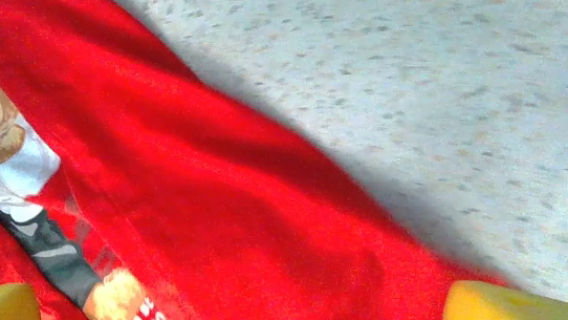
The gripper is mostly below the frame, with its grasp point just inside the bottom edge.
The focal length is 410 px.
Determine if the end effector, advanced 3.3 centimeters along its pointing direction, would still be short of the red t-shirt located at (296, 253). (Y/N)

Y

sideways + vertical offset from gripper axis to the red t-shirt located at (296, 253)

You'd move 26 millimeters to the right and 51 millimeters down.

